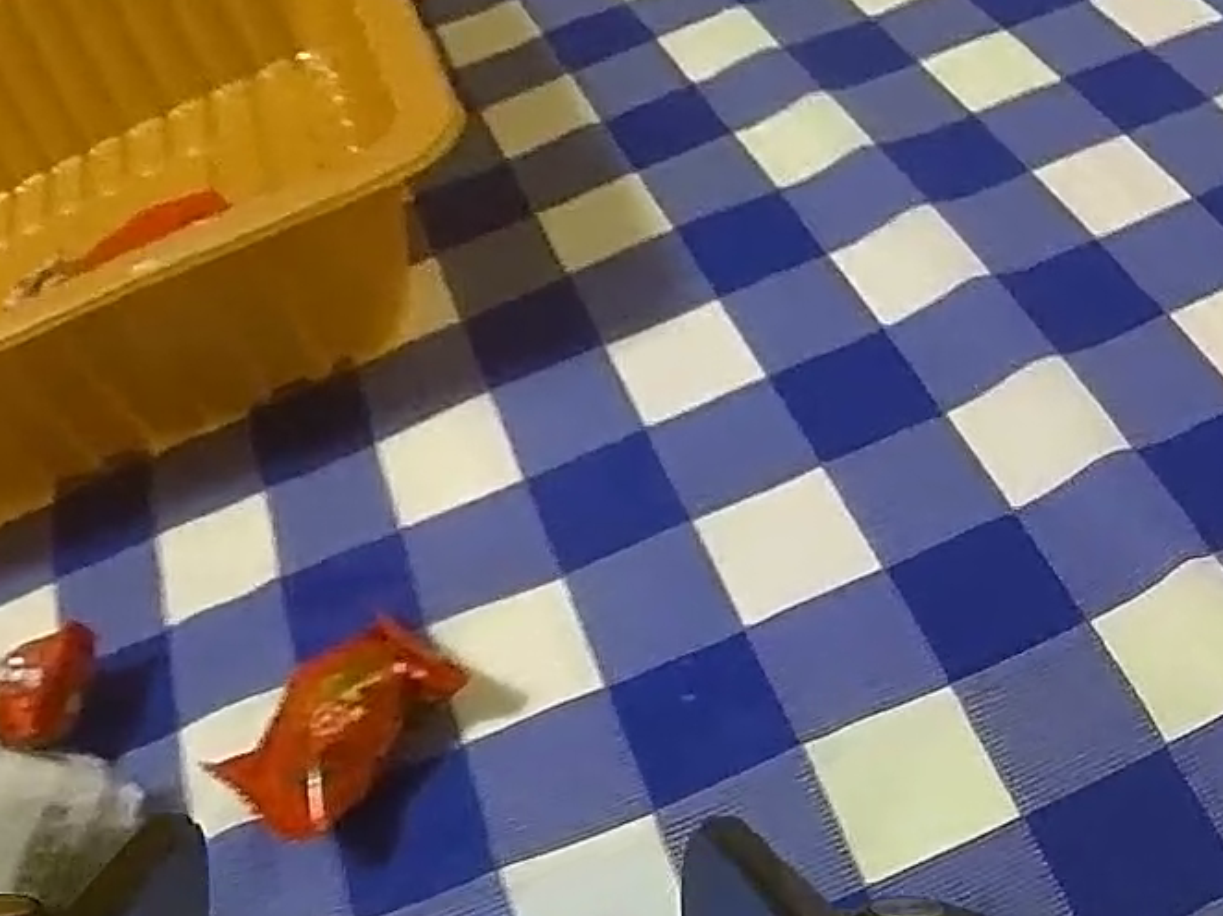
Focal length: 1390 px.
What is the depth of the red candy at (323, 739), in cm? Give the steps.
True span ≈ 4.2 cm
Endpoints: (256, 813), (416, 637)
Span in pixels = √((416 − 256)² + (813 − 637)²) = 238 px
Distance = focal length × true span / span in pixels = 1390 × 4.2 / 238 = 24.5 cm
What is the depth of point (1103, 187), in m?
0.281
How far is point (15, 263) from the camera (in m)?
0.413
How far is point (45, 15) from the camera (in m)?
0.411
